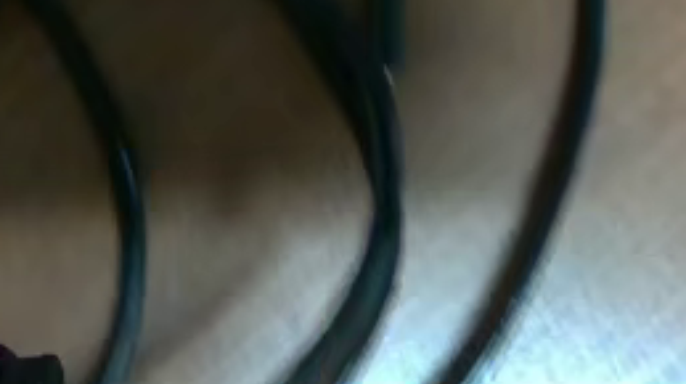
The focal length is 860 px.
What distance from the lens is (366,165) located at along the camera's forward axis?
16.2cm

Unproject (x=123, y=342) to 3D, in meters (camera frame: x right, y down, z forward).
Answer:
(-0.038, 0.026, 0.161)

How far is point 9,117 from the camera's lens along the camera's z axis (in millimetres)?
157

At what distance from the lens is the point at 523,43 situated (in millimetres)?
162

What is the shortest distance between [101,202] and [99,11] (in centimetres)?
3.4

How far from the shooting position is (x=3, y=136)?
158mm

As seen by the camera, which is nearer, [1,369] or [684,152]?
[1,369]

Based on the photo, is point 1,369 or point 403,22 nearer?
point 1,369

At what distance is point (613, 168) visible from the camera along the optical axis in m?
0.166

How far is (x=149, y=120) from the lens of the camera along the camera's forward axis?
0.159 m

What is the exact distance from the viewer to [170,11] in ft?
0.514

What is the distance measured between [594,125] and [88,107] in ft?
0.308

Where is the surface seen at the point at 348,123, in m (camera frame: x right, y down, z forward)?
(0.001, -0.013, 0.161)

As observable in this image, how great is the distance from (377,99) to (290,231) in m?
0.029

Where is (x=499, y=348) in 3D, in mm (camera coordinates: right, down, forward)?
(31, 30, 168)

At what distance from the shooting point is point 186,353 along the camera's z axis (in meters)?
0.164

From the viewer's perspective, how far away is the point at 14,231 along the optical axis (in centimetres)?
16.0

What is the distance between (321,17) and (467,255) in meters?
0.053

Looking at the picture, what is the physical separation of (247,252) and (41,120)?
4.3 cm

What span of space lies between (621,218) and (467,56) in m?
0.045
